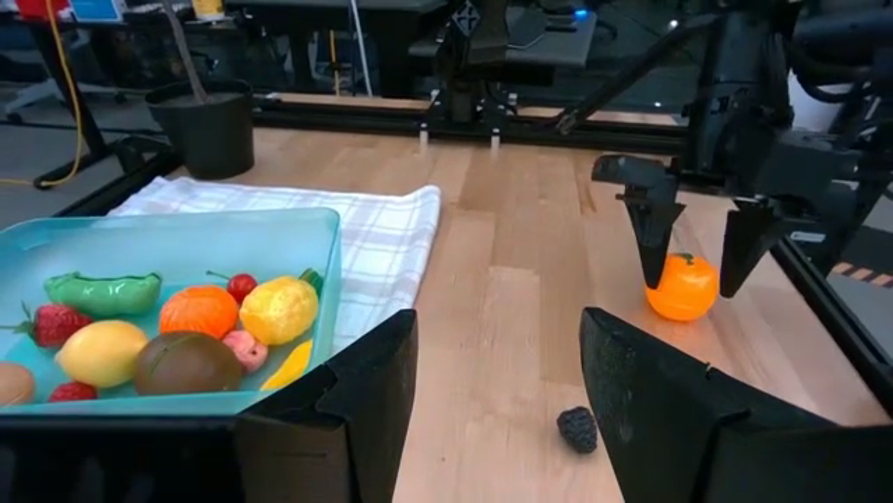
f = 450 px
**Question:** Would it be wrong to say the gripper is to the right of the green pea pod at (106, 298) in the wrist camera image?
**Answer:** no

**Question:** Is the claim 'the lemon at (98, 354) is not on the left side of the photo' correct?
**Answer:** no

